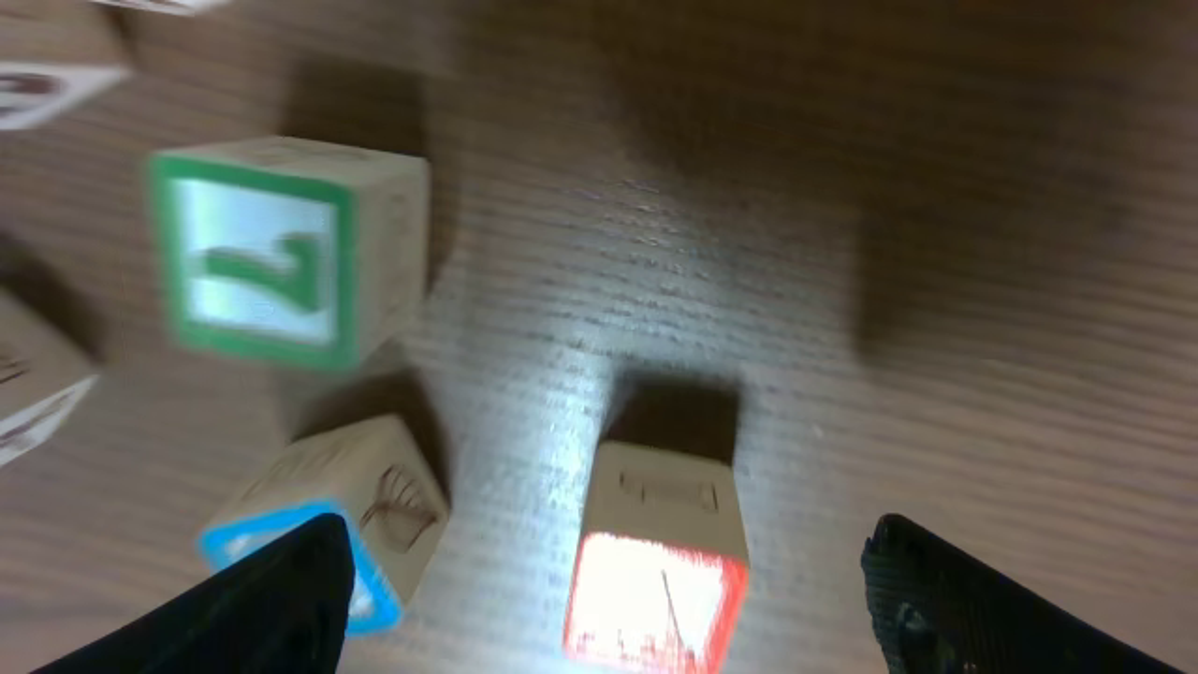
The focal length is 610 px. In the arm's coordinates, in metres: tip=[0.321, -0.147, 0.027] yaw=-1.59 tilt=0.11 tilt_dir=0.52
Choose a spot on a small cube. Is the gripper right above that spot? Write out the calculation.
Small cube: at (64, 62)
Spot straight below the gripper: (602, 507)
Offset right in the picture ≈ -0.088 m
Offset up in the picture ≈ 0.070 m
Picture right, in the arm's axes = (cos(yaw), sin(yaw)) = (cos(-1.59), sin(-1.59)) = (-0.019, -1.000)
Picture up, in the arm's axes = (-sin(yaw), cos(yaw)) = (1.000, -0.019)
Move = offset right * picture right + offset up * picture up = -0.088 * (-0.019, -1.000) + 0.070 * (1.000, -0.019) = (0.072, 0.087) m
Target = tip + move = (0.321, -0.147) + (0.072, 0.087) = (0.393, -0.060) m
Length of the move = sqrt(0.072^2 + 0.087^2) = 0.113 m
Lined up (within 0.02 m)? 0.113 >= 0.02, so no
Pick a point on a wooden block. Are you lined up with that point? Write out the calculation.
Wooden block: at (356, 474)
Spot straight below the gripper: (602, 507)
Offset right in the picture ≈ -0.047 m
Offset up in the picture ≈ 0.000 m
Picture right, in the arm's axes = (cos(yaw), sin(yaw)) = (cos(-1.59), sin(-1.59)) = (-0.019, -1.000)
Picture up, in the arm's axes = (-sin(yaw), cos(yaw)) = (1.000, -0.019)
Move = offset right * picture right + offset up * picture up = -0.047 * (-0.019, -1.000) + 0.000 * (1.000, -0.019) = (0.001, 0.047) m
Target = tip + move = (0.321, -0.147) + (0.001, 0.047) = (0.322, -0.100) m
Length of the move = sqrt(0.001^2 + 0.047^2) = 0.047 m
Lined up (within 0.02 m)? 0.047 >= 0.02, so no
